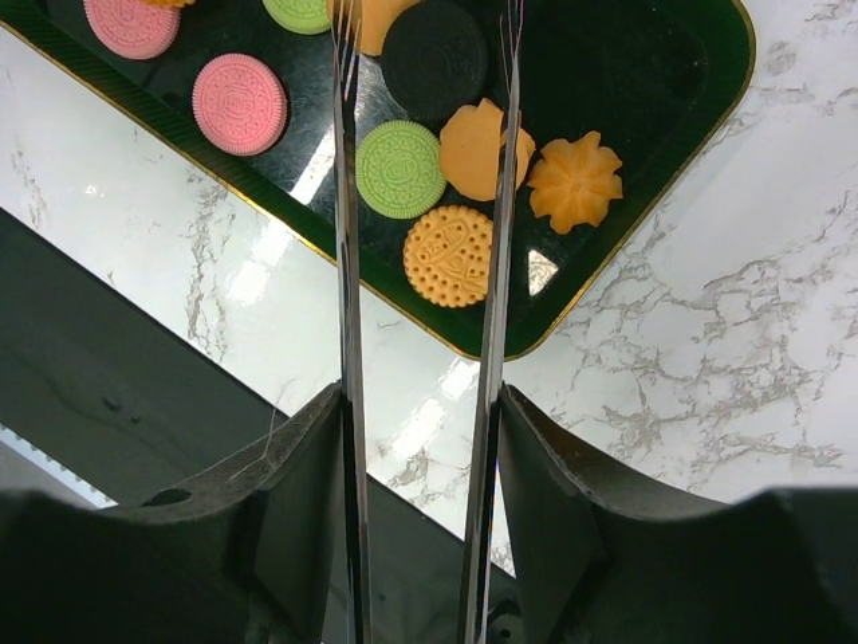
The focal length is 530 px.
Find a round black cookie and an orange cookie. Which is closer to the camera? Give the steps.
Round black cookie: pixel (436, 54), depth ≈ 21.8 cm
Orange cookie: pixel (448, 244), depth ≈ 24.4 cm
Depths: 21.8 < 24.4
Answer: round black cookie
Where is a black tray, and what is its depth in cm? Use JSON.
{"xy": [648, 73], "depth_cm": 22.7}
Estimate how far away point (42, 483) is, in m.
0.321
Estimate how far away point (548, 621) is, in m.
0.084
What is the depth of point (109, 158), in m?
0.270
